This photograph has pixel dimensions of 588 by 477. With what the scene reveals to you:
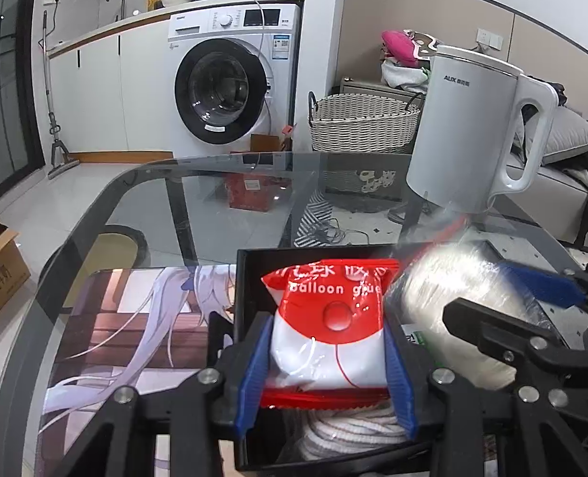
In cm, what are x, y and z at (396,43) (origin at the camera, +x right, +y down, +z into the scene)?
(46.4, -94.9, 113.1)

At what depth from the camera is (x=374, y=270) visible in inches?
4.73

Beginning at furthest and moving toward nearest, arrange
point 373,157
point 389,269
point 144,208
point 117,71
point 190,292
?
point 117,71
point 373,157
point 144,208
point 190,292
point 389,269

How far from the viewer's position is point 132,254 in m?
0.301

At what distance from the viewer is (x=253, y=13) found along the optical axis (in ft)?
3.121

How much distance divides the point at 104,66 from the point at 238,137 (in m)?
1.060

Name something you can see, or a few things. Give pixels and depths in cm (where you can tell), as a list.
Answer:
- bag (449, 275): 12.9 cm
- picture mat (137, 323): 20.6 cm
- white electric kettle (469, 136): 31.5 cm
- black box (252, 266): 16.9 cm
- glass table (176, 213)

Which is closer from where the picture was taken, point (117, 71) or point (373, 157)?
point (373, 157)

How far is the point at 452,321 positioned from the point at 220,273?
0.197 metres

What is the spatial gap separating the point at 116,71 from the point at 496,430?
191.0 centimetres

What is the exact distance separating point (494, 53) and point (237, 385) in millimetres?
2020

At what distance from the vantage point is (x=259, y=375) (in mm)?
91

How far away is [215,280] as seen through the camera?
24.9 centimetres

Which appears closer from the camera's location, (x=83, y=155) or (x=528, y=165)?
(x=528, y=165)

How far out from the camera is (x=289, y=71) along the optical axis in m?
1.104

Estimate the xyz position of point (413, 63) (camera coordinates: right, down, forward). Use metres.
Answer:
(0.546, -0.844, 1.142)

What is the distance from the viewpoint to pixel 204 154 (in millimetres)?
1383

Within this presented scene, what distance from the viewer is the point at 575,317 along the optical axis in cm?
20.3
